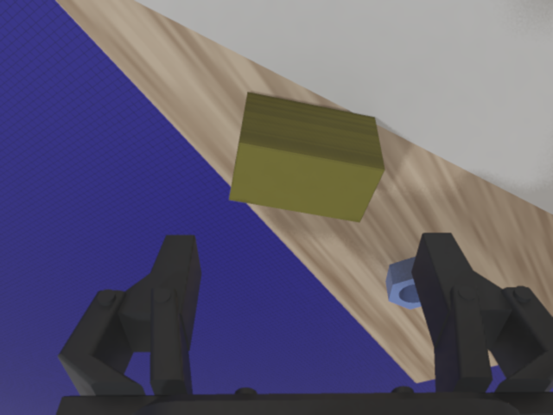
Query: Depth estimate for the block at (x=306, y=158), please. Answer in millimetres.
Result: 159 millimetres
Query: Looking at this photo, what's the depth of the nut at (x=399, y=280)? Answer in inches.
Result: 9.5 inches
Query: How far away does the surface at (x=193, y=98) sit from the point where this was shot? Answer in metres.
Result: 0.185 metres
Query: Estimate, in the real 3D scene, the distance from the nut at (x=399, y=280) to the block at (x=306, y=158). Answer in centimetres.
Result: 11.2 centimetres
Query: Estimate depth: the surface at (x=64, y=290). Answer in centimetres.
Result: 133.8 centimetres
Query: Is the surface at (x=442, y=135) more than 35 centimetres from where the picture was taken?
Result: Nope
